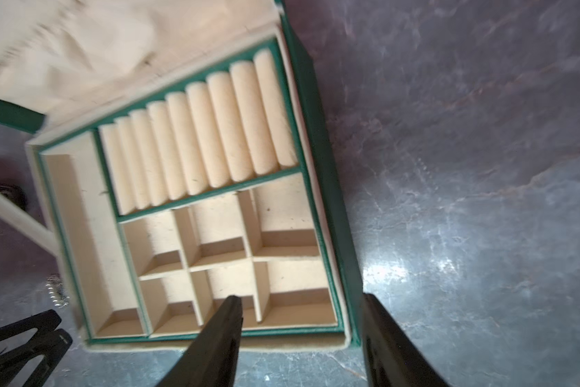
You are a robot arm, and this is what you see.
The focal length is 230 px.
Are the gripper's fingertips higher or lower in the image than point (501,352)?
higher
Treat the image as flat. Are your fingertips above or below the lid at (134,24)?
below
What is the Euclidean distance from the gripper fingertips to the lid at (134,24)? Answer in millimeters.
161 millimetres
